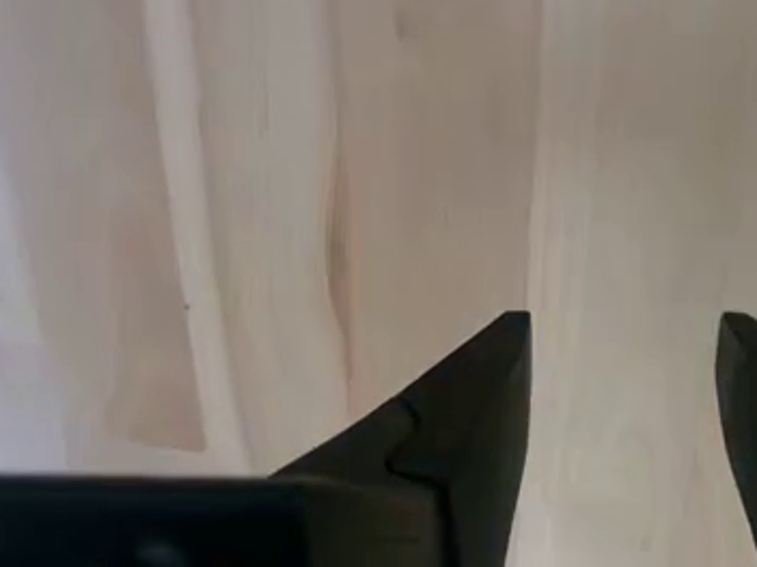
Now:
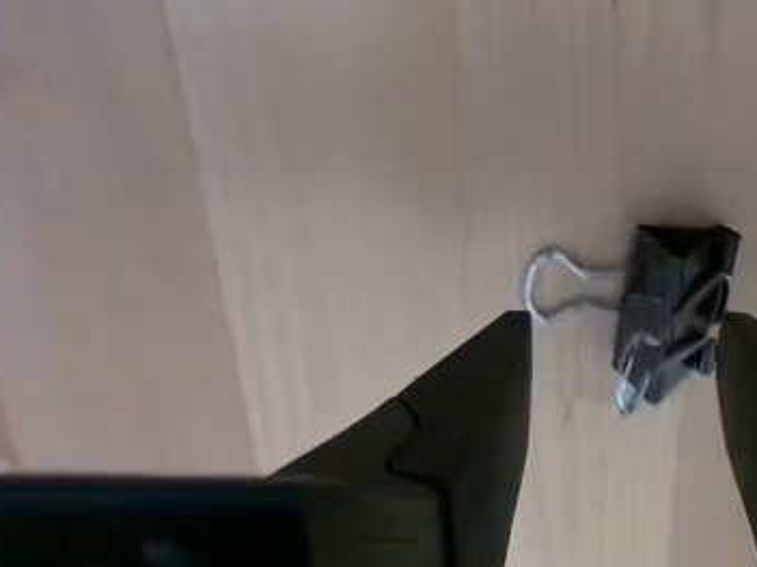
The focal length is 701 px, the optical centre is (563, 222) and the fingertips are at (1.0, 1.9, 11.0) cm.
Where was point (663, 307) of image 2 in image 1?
out of view
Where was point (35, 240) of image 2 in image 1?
[407, 157]
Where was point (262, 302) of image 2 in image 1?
[558, 238]
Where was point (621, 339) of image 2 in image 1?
out of view
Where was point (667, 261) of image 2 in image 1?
out of view
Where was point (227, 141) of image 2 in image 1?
[562, 104]
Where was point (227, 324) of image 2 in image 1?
[529, 247]
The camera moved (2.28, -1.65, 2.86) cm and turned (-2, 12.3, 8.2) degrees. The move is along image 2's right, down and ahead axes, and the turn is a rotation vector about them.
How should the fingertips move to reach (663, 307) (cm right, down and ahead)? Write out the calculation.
Same point in image 1: out of view, so can't triangulate
Depth ~ 14.1 cm
Right of the camera = (x - centre x) * depth / focal length = (663 - 563) * 14.1 / 701 = 2.0 cm
Down from the camera = (y - centre y) * depth / focal length = (307 - 222) * 14.1 / 701 = 1.7 cm
From the fingertips = (right, down, depth) - fingertips = (2.0, 1.7, 14.1) - (1.0, 1.9, 11.0) = (1.0, -0.2, 3.1) cm
Would closing now pinch that exact spot? no
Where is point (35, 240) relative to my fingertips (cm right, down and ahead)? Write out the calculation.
Same point in image 1: (407, 157)
Lens distortion: small
Without the rotation = (407, 157) rotated by (2, -12.3, -8.2) degrees = (228, 162)
Shift in x = 228 - 35 = 193 px
Pixels from centre = 228 - 563 = -335 px
Depth = (focal length * move right - pixels from centre * move ahead) / shift = (701 * 2.28 - (-335) * 2.86) / 193 = (1598.28 - (-958.1)) / 193 = 2556.38 / 193 = 13.2 cm
Right of the camera ~ -10.1 cm
Down from the camera ~ 0.4 cm
From the fingertips = (right, down, depth) - fingertips = (-10.1, 0.4, 13.2) - (1.0, 1.9, 11.0) = (-11.1, -1.5, 2.2) cm
Would closing now pinch that exact spot? no
